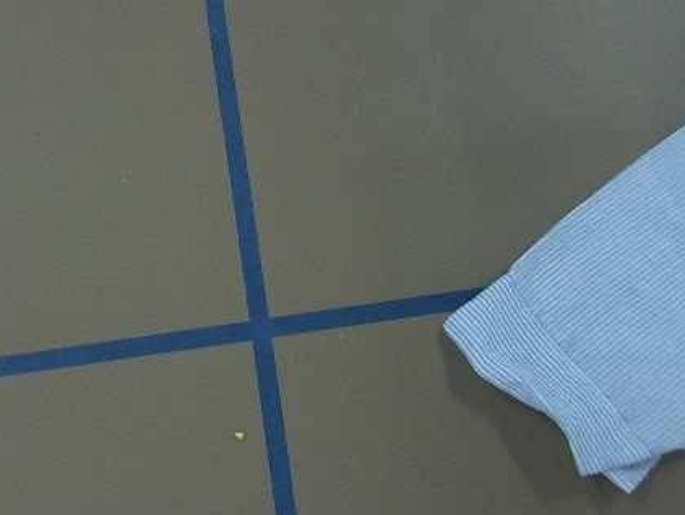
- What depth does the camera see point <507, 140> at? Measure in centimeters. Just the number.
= 42.1
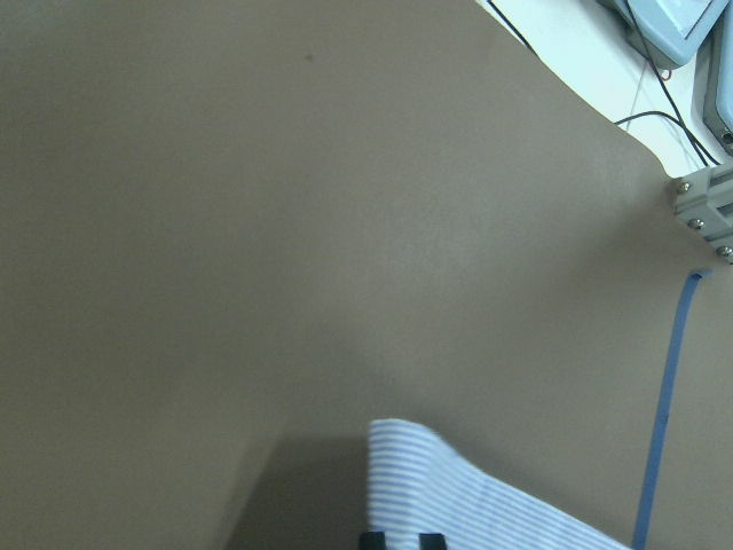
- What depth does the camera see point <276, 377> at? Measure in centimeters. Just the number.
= 21.1
